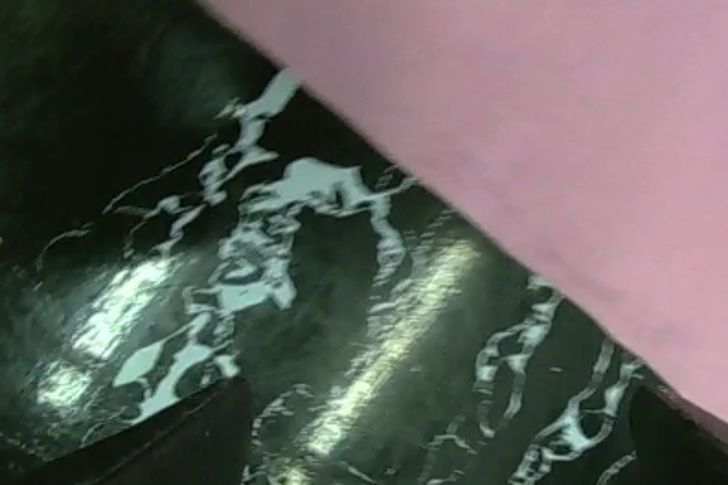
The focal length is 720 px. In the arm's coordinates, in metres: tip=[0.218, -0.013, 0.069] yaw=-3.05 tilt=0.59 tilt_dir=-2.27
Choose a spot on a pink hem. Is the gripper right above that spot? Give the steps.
Pink hem: at (686, 140)
Spot straight below the gripper: (341, 280)
Gap right in the picture ~ 0.118 m
Gap up in the picture ~ 0.030 m
Picture right, in the arm's axes = (cos(yaw), sin(yaw)) = (cos(-3.05), sin(-3.05)) = (-0.996, -0.091)
Picture up, in the arm's axes = (-sin(yaw), cos(yaw)) = (0.091, -0.996)
Move = gap right * picture right + gap up * picture up = 0.118 * (-0.996, -0.091) + 0.030 * (0.091, -0.996) = (-0.115, -0.041) m
Goal = tip + move = (0.218, -0.013) + (-0.115, -0.041) = (0.103, -0.054) m
Distance to move = sqrt((-0.115)**2 + (-0.041)**2) = 0.122 m
Lined up (within 0.02 m)? 0.122 >= 0.02, so no
